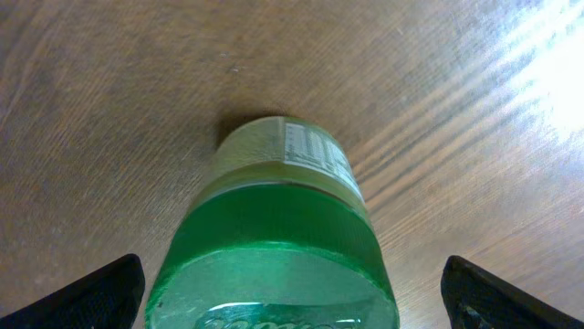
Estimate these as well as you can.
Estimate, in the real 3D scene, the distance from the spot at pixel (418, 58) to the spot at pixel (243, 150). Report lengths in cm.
The distance is about 8.3 cm.
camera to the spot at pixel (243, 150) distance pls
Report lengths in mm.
The spot at pixel (243, 150) sits about 105 mm away.
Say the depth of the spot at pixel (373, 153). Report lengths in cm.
14.4 cm or so.
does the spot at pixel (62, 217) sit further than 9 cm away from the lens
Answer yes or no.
yes
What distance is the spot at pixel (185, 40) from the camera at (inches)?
Estimated at 4.8 in.
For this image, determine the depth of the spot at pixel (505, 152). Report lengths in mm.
I'd say 143 mm.
